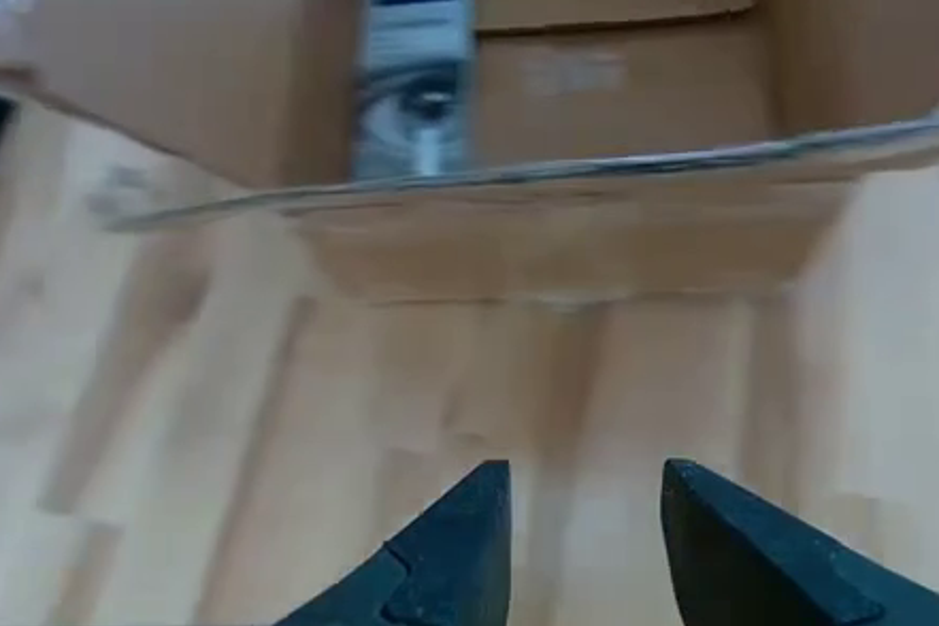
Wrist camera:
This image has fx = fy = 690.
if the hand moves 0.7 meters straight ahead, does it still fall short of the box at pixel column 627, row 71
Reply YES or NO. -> NO.
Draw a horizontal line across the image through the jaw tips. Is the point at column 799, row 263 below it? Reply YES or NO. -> NO.
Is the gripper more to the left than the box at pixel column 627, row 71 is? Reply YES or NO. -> YES.
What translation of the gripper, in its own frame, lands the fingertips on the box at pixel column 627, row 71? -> 0.040 meters to the right, 0.084 meters up and 0.306 meters forward.
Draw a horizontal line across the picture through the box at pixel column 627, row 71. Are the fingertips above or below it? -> Below.
